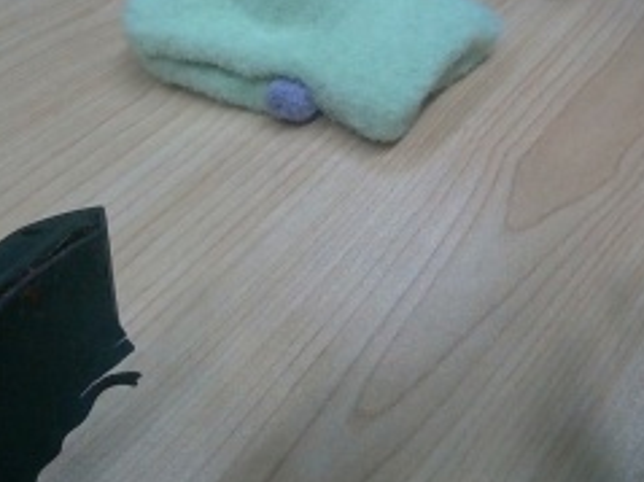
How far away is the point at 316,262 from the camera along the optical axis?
0.475ft

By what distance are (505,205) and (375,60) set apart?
5.5 centimetres

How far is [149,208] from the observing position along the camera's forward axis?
16.4 cm

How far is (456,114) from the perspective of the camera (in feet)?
0.559

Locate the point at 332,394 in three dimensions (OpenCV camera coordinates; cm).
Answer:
(0.2, 3.2, 12.3)

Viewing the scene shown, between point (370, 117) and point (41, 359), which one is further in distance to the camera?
point (370, 117)

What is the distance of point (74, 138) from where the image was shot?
18.8cm

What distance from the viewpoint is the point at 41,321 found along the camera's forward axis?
7.5cm

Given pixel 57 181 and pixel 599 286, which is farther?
pixel 57 181

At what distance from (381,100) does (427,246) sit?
0.044 meters

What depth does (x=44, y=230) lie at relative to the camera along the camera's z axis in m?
0.082

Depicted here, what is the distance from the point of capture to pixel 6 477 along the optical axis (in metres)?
0.070

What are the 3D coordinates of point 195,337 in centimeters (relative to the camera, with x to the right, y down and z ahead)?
(-2.9, 2.2, 13.7)

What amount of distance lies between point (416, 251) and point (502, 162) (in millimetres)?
38

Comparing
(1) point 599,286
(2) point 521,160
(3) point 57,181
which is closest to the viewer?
(1) point 599,286

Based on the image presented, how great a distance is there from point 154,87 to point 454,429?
148 millimetres

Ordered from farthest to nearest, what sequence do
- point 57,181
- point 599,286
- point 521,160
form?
1. point 57,181
2. point 521,160
3. point 599,286

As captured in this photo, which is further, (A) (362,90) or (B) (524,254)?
(A) (362,90)

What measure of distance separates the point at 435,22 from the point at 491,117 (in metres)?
0.033

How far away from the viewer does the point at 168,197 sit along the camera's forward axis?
166 mm

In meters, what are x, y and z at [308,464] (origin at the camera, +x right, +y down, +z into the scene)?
(-0.002, 0.043, 0.116)

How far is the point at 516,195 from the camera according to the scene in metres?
0.148

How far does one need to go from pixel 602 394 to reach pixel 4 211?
0.534 ft
